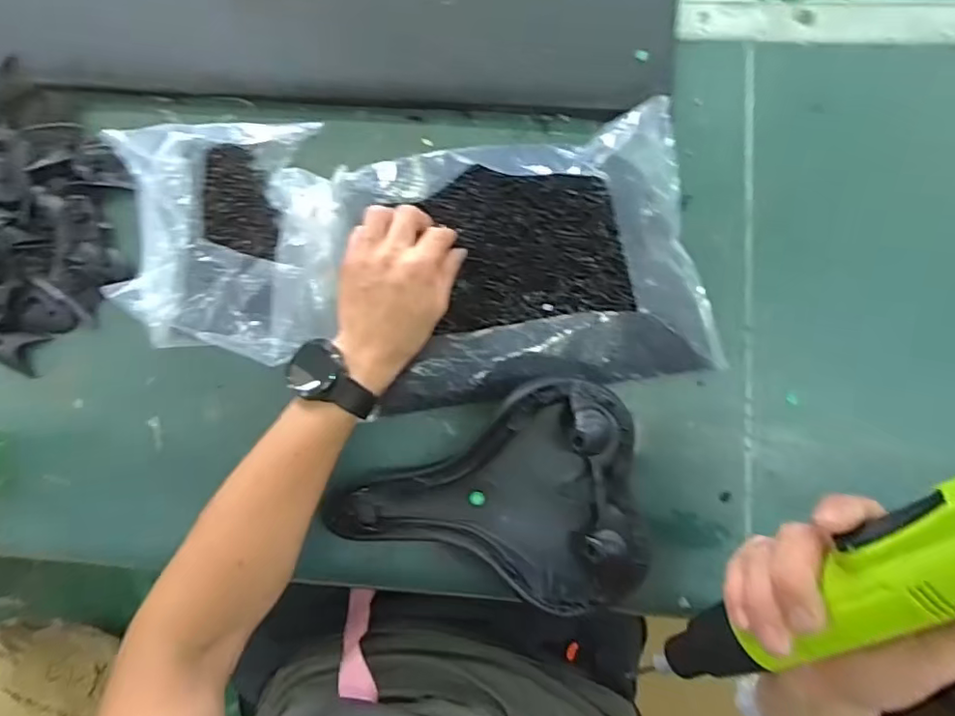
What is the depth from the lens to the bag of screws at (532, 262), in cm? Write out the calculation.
Edge pixels: (341, 233), (677, 161)
Actual size parallel to the image plane ≈ 29.0 cm
Apparent size = √((677 − 341)² + (233 − 161)²) = 344 px
Focal length ≈ 580 px
Depth = focal length × actual size / apparent size = 580 × 29.0 / 344 = 48.9 cm
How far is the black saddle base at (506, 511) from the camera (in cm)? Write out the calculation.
Edge pixels: (322, 511), (638, 511)
Actual size parallel to the image plane ≈ 25.4 cm
Apparent size = 638 − 322 = 316 px
Depth = focal length × actual size / apparent size = 580 × 25.4 / 316 = 46.6 cm
